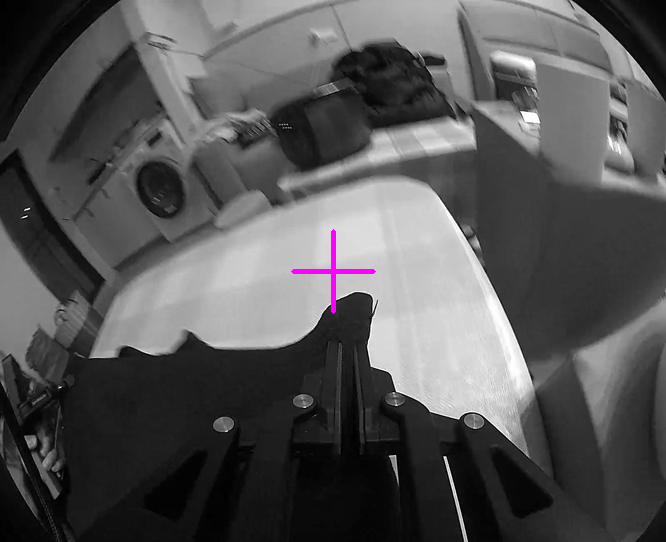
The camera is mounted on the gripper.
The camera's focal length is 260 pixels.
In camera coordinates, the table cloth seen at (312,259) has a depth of 0.260 metres.
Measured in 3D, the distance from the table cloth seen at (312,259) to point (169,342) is 0.203 metres.
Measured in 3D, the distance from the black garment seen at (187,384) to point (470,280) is 0.262 metres.
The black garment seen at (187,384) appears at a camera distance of 0.190 metres.
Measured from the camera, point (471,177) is 0.626 metres away.
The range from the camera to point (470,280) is 0.186 metres.
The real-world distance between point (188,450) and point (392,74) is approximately 1.157 metres.
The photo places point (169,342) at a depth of 0.252 metres.
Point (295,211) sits 0.337 metres from the camera.
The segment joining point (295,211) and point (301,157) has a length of 0.449 metres.
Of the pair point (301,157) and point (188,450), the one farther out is point (301,157).
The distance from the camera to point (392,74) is 0.747 metres.
